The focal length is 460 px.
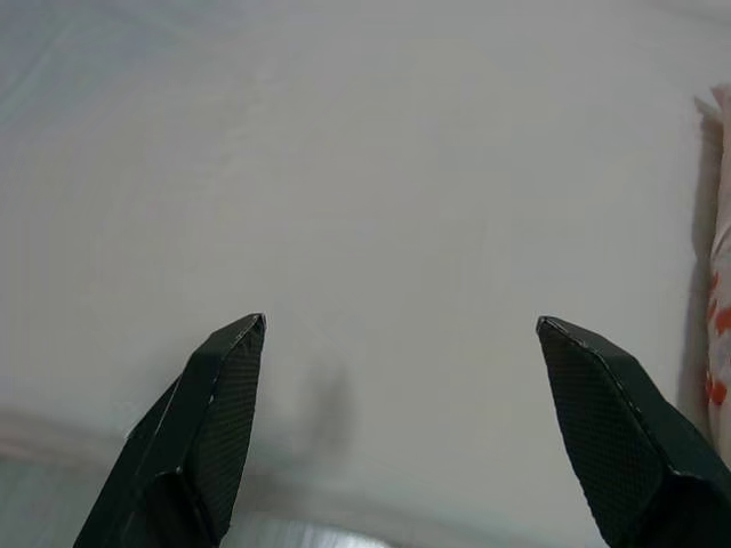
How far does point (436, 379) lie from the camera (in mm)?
362

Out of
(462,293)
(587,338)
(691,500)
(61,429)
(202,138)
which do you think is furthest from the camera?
(202,138)

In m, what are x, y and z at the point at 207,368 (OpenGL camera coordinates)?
(-0.028, -0.017, -0.083)

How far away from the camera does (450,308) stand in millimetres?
400

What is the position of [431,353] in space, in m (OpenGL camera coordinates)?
(0.055, -0.065, -0.374)

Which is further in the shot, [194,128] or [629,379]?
[194,128]

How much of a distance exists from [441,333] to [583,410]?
0.298 meters

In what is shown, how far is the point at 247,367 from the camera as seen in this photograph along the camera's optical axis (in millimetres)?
98

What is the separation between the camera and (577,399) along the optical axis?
0.092 metres

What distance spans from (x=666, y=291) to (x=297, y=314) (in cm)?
34.5

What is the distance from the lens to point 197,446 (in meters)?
0.071

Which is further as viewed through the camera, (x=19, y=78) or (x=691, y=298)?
(x=19, y=78)

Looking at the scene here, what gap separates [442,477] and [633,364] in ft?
0.905

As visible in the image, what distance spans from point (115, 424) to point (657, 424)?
34.4 centimetres

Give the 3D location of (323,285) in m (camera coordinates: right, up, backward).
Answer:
(-0.034, -0.012, -0.398)

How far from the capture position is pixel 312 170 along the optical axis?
47.3cm

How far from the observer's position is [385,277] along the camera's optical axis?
0.410 metres

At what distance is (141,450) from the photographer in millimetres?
69

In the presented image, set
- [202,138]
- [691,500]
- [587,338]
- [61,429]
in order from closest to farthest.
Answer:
[691,500] < [587,338] < [61,429] < [202,138]

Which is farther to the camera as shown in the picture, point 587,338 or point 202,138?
point 202,138

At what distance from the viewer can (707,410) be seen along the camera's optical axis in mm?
378

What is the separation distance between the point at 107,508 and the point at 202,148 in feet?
1.517

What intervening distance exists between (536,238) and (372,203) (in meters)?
0.164
